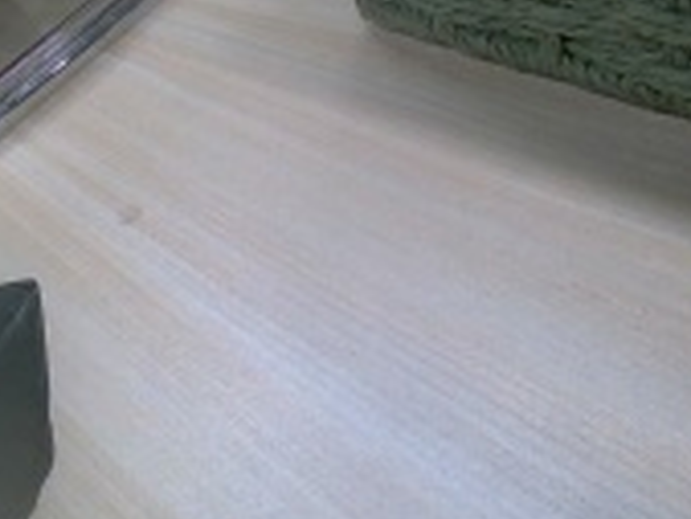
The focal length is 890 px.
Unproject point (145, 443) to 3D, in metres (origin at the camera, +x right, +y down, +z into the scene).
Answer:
(-0.038, 0.035, 0.166)

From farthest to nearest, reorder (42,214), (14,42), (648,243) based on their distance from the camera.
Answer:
(14,42) > (42,214) > (648,243)

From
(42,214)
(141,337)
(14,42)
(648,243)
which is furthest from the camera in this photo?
(14,42)

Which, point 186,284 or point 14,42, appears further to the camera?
point 14,42

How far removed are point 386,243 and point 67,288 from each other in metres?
0.076

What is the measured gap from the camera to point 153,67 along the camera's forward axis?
247 millimetres

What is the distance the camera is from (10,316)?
88 mm

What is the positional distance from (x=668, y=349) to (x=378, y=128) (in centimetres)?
8.4

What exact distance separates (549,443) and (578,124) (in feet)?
0.236

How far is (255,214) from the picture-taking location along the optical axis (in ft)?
0.643

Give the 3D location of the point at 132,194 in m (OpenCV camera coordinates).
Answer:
(-0.052, -0.016, 0.215)

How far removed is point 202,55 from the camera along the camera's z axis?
0.800ft

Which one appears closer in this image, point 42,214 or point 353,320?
point 353,320

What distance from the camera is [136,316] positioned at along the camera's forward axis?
18.8cm

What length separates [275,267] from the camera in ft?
0.604

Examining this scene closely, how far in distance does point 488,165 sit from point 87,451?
3.87 inches

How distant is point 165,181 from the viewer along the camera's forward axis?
0.700 ft

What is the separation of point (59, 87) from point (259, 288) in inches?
4.47

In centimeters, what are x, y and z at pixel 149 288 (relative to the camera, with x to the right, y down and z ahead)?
(-4.3, 0.6, 19.3)

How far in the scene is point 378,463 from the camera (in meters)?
0.149

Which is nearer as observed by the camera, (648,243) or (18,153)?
(648,243)

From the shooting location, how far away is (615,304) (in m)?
0.155

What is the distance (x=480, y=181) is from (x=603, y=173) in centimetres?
2.4
